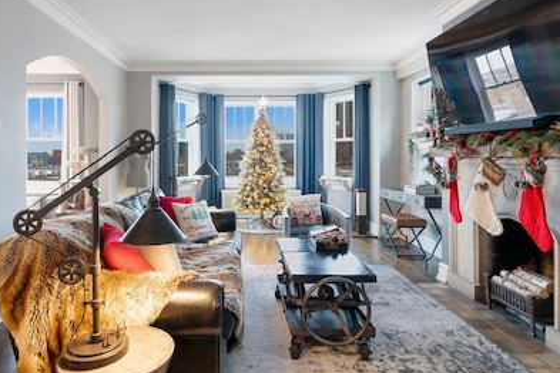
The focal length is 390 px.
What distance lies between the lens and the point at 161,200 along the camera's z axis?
154 inches

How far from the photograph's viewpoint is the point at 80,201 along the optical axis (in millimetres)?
4883

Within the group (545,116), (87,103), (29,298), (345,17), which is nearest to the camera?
(29,298)

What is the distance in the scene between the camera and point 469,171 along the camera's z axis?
3.61 meters

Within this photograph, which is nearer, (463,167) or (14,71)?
(14,71)

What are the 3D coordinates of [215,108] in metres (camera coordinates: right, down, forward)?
(-1.25, -1.50, 7.29)

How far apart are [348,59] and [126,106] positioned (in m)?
3.43

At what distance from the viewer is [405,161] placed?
240 inches

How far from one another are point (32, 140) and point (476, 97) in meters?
5.89

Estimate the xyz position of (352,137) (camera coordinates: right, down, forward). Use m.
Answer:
(1.24, -0.88, 6.94)

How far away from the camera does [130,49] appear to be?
4.97m

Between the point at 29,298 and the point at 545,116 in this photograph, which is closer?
the point at 29,298

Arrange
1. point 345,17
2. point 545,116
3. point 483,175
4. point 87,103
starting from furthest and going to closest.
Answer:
1. point 87,103
2. point 345,17
3. point 483,175
4. point 545,116

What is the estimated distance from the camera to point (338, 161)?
289 inches

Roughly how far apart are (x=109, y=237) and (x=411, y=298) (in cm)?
265

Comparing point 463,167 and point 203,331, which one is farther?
point 463,167

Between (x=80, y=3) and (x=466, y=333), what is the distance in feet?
13.8

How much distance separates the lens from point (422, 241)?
550 cm

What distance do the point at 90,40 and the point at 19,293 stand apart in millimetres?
3531

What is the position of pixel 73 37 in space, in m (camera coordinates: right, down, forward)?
(-2.20, -1.58, 3.83)

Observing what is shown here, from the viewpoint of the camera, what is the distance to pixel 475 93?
318 cm

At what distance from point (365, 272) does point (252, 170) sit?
411cm

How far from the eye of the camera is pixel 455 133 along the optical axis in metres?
3.42
